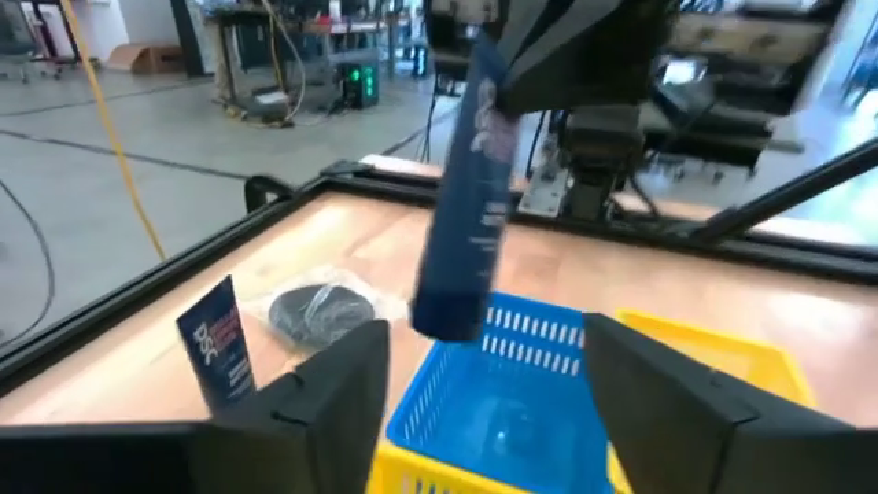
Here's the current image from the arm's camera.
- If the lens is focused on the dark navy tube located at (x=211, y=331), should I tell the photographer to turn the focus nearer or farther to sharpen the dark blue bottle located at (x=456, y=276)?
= nearer
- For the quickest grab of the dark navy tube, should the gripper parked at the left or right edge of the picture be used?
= left
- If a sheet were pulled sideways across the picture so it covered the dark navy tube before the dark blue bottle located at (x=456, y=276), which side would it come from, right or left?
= left
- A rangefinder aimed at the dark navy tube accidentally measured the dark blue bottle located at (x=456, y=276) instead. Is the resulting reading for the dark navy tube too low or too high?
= too low
